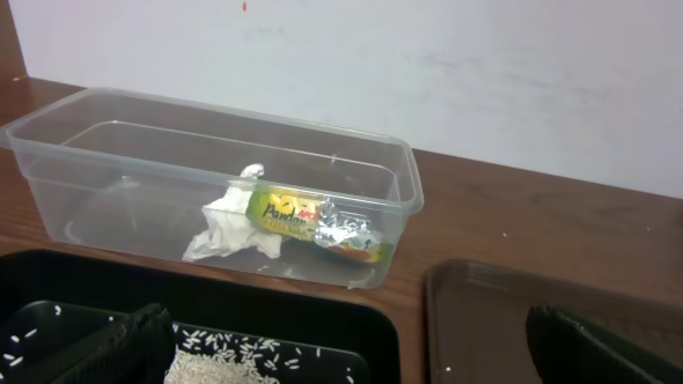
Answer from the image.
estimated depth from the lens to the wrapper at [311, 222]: 29.1 cm
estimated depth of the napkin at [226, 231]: 30.4 cm
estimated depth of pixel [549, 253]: 42.5 cm
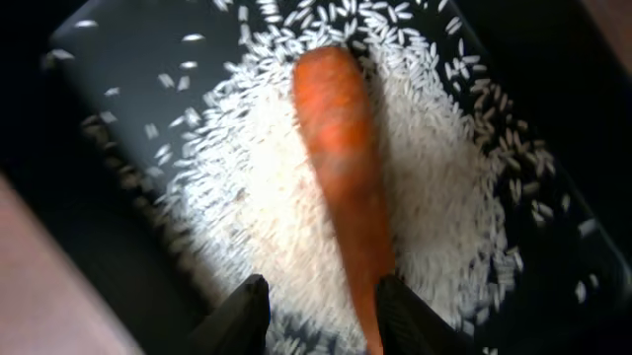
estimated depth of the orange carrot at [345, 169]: 11.4 cm
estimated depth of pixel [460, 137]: 13.6 cm
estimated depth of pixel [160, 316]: 13.4 cm
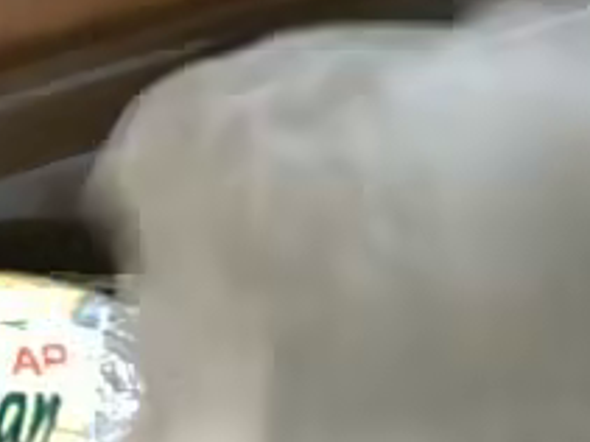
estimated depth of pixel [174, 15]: 18.0 cm
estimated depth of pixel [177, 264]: 16.5 cm
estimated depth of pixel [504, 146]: 16.5 cm
